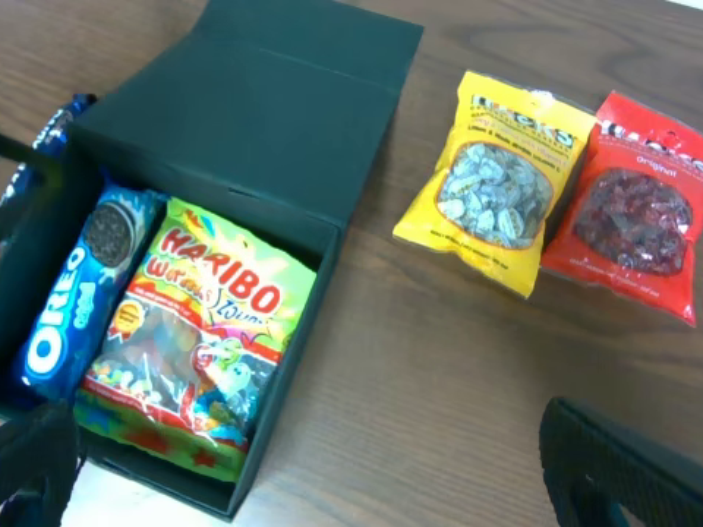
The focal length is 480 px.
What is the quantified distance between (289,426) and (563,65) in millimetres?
395

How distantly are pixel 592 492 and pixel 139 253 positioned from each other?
331mm

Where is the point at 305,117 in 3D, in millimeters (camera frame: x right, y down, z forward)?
(-37, -114, 369)

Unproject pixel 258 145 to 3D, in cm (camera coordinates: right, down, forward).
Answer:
(-6.7, -8.4, 33.3)

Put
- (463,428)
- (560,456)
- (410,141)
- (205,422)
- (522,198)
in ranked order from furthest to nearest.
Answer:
(410,141), (522,198), (463,428), (205,422), (560,456)

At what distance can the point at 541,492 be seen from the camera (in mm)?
345

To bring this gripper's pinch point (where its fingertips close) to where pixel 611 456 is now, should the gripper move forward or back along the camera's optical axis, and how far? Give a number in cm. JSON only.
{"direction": "back", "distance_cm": 1.7}

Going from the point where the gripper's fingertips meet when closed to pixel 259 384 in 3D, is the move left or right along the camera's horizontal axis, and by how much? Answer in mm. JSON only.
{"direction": "left", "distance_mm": 56}

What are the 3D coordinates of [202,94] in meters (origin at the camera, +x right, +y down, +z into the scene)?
(-0.117, -0.133, 0.361)

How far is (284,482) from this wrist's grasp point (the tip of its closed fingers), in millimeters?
266

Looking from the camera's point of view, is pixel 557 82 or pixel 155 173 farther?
pixel 557 82

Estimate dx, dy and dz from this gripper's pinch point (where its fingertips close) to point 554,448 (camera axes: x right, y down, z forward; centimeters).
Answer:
(4.9, 0.1, 0.0)

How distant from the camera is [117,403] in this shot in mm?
307

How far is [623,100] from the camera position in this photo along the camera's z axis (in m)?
0.410

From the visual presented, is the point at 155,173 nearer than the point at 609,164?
Yes

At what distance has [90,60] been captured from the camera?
408mm

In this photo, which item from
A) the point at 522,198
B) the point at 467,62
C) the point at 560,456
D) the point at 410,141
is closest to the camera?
the point at 560,456

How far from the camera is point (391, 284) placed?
377 mm

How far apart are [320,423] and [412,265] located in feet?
0.458

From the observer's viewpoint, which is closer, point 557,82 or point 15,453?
point 15,453

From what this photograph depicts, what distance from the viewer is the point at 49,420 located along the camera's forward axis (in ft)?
0.267

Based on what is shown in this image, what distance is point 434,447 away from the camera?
34.6 cm

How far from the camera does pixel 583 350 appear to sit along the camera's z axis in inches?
14.79

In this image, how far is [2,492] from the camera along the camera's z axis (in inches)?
2.73

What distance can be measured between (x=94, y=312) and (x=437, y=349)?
0.817 ft

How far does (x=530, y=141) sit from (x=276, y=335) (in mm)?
250

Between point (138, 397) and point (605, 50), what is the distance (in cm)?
49.4
